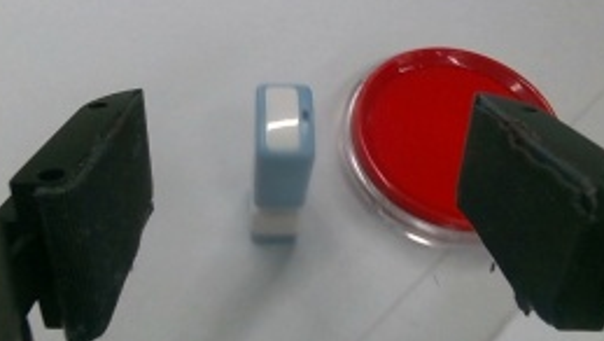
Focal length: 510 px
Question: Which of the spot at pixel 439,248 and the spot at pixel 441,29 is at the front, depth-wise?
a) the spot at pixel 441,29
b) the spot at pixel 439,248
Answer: b) the spot at pixel 439,248

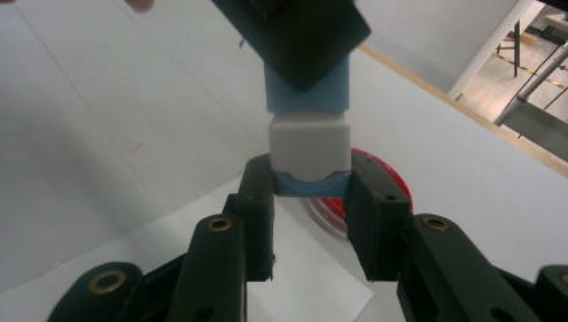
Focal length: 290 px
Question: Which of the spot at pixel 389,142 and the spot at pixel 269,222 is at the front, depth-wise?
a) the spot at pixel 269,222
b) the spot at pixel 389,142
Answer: a) the spot at pixel 269,222

